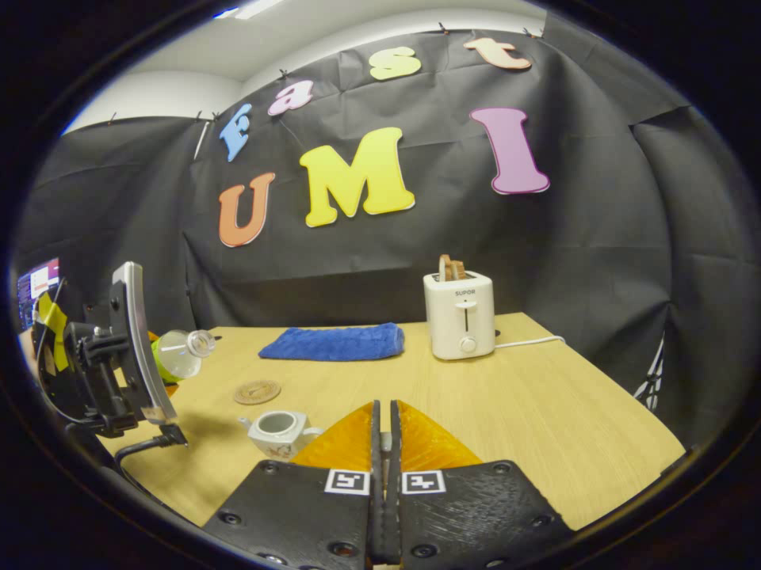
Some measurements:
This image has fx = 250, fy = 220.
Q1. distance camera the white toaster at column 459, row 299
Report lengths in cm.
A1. Approx. 43.8 centimeters.

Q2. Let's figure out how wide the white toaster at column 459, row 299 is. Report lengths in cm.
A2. Approx. 12.7 centimeters.

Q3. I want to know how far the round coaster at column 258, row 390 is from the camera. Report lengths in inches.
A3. Approx. 15.1 inches.

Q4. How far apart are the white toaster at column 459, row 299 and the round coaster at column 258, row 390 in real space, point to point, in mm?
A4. Approx. 413 millimeters.

